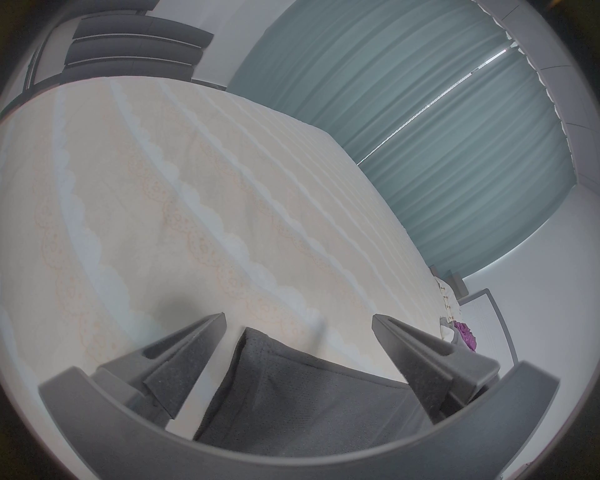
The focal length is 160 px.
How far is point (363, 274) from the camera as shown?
0.226 m

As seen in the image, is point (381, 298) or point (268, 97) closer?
point (381, 298)

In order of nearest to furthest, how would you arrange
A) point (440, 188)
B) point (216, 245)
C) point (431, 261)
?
1. point (216, 245)
2. point (440, 188)
3. point (431, 261)

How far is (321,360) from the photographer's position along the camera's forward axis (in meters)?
0.103

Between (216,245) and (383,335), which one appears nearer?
(383,335)

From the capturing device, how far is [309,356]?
9.8 cm

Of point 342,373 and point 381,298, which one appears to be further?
point 381,298

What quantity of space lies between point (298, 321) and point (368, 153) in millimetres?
1500

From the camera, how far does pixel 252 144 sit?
0.213 metres

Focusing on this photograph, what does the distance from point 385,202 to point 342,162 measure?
20.50 inches

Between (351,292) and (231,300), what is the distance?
0.452 feet

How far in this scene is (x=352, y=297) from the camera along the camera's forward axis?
6.95 inches

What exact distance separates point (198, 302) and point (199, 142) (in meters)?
0.164

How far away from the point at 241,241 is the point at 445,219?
1.792 m

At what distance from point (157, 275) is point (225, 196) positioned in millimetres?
85

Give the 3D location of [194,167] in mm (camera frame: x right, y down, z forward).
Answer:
(-94, -66, 123)

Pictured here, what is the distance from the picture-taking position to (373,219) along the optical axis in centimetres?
45.1

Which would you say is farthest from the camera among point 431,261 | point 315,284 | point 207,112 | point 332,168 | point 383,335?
point 431,261

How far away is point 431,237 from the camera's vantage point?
52.55 inches

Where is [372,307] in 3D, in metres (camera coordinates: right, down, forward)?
(0.098, 0.090, 0.196)

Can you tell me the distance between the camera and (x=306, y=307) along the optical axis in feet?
0.413

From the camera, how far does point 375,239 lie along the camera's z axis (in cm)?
35.9

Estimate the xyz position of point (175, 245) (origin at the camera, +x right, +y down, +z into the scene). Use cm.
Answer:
(-7.5, 0.3, 8.3)
